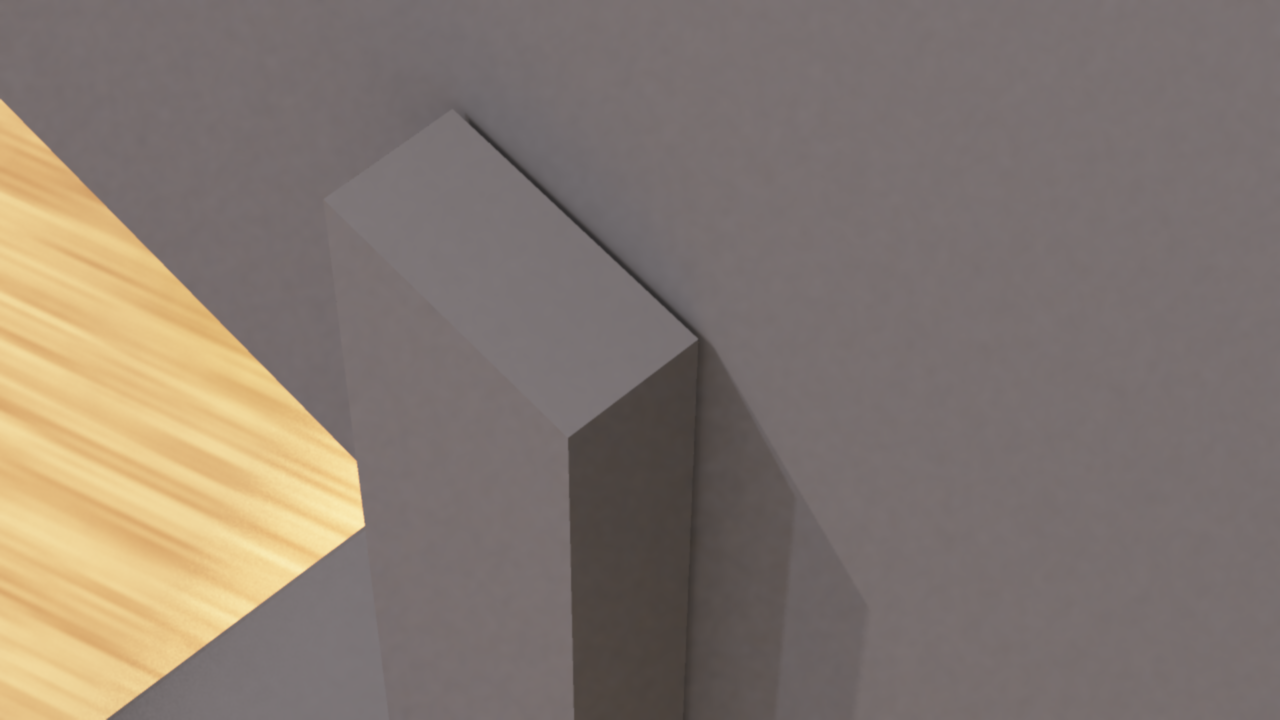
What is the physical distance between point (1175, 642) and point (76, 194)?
46.8 centimetres

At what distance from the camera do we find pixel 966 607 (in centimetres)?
47.3

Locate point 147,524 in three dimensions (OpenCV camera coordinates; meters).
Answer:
(-0.115, 0.039, 0.791)

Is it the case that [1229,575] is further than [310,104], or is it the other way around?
[310,104]

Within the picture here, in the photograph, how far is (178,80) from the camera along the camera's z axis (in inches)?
23.89

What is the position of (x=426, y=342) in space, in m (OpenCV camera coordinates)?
(-0.032, -0.003, 0.501)

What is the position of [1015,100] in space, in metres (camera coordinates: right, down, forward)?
(0.042, -0.029, 0.380)

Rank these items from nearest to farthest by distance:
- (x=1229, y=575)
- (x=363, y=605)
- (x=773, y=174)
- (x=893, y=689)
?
(x=1229, y=575), (x=773, y=174), (x=893, y=689), (x=363, y=605)

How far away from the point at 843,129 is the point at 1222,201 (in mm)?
70

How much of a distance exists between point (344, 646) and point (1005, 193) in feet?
1.29

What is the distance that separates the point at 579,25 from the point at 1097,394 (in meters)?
0.10

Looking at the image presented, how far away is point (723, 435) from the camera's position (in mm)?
505

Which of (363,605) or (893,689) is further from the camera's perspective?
(363,605)

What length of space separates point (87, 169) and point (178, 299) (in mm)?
140

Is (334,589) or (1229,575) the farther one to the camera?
(334,589)

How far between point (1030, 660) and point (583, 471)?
0.07 metres

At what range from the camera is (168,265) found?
68.1cm

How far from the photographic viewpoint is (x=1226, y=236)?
36.2 cm

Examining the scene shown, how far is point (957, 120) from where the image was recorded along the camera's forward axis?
1.289 ft

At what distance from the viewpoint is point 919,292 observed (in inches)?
16.80

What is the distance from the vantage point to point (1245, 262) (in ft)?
1.19

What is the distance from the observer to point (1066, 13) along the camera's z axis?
14.21 inches

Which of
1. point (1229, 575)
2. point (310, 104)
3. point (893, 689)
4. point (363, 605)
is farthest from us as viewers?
point (363, 605)
